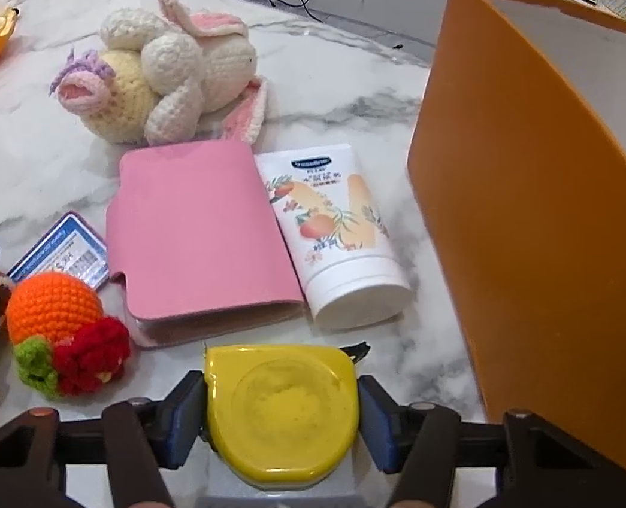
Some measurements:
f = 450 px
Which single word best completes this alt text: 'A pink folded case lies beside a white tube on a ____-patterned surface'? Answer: Marble
Which of these two is further from the camera: the point at x=269, y=202, the point at x=381, y=34? Answer: point at x=381, y=34
I want to know how far the point at x=553, y=134 is from the camera. I need it in centimetres. Digits only. Answer: 11.8
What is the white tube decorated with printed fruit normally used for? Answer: Moisturising the skin
Depth of the crocheted rabbit at x=163, y=72 from the viewer (centimetres)? Digits only. Answer: 20.5
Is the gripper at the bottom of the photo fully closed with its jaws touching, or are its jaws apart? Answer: Jaws apart, around a yellow object
Is the pink wallet at x=200, y=234 nearer the camera than the point at x=354, y=14 is? Answer: yes
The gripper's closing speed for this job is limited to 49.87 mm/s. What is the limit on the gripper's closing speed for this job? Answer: 49.87 mm/s
